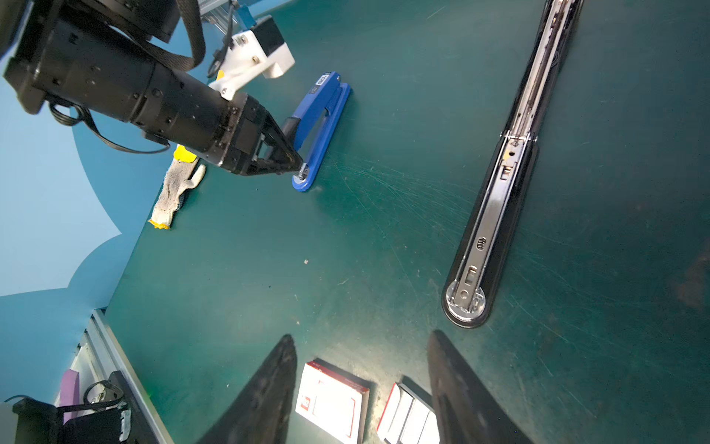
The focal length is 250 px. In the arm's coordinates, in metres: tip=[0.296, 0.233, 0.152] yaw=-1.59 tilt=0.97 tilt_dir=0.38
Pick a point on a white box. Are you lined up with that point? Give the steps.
White box: pixel (331, 403)
Where the gripper would land, going straight down: (438, 329)
Error right in the image ≈ -0.099 m
Error up in the image ≈ -0.057 m
Image right, in the arm's axes = (cos(yaw), sin(yaw)) = (cos(-1.59), sin(-1.59)) = (-0.019, -1.000)
Image up, in the arm's axes = (-sin(yaw), cos(yaw)) = (1.000, -0.019)
Move = error right * image right + error up * image up = -0.099 * (-0.019, -1.000) + (-0.057) * (1.000, -0.019) = (-0.055, 0.100) m
Target = tip + move = (0.296, 0.233) + (-0.055, 0.100) = (0.241, 0.333) m
Length of the move = sqrt((-0.055)^2 + 0.100^2) = 0.114 m
Lined up (within 0.02 m)? 0.114 >= 0.02, so no
